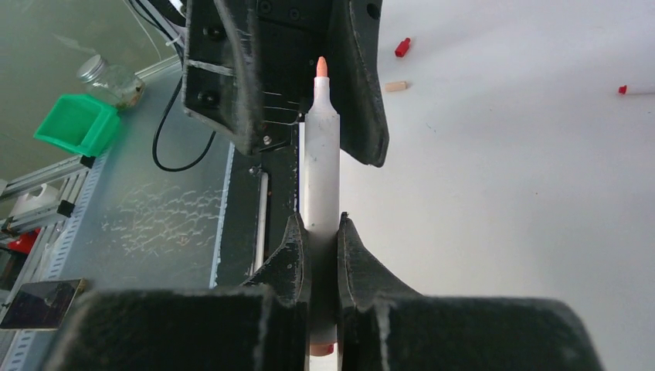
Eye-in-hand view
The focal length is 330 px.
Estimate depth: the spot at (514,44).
18.0 in

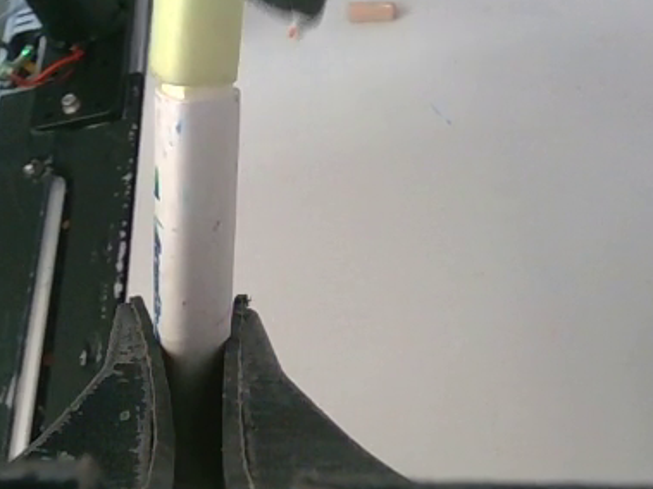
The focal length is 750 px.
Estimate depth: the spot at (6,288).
17.5 in

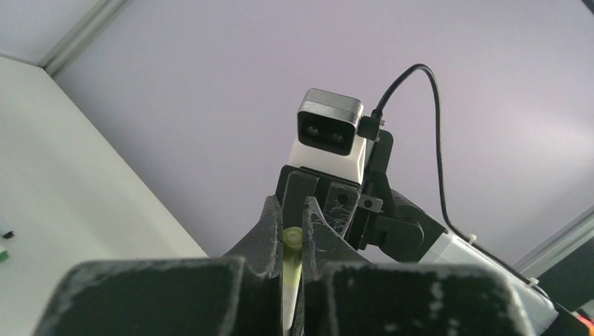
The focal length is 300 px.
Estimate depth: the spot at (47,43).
24.8 in

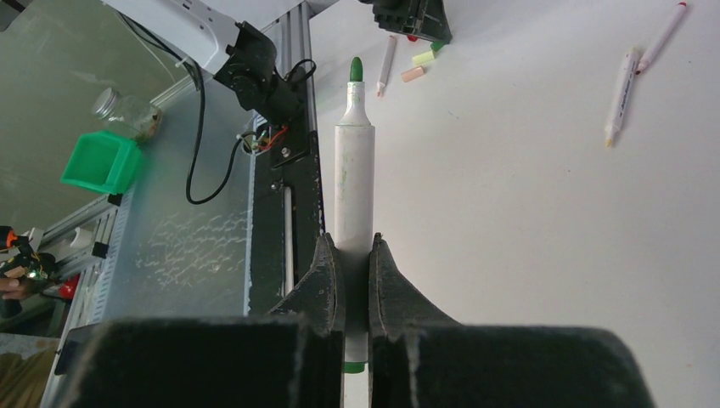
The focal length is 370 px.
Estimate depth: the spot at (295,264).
18.4 in

